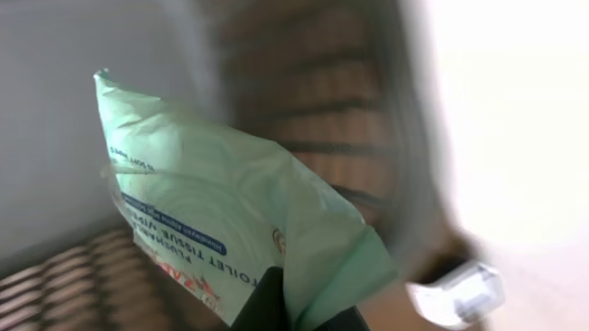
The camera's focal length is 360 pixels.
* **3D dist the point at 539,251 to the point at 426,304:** 20 cm
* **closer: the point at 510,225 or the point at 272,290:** the point at 272,290
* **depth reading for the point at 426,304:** 63 cm
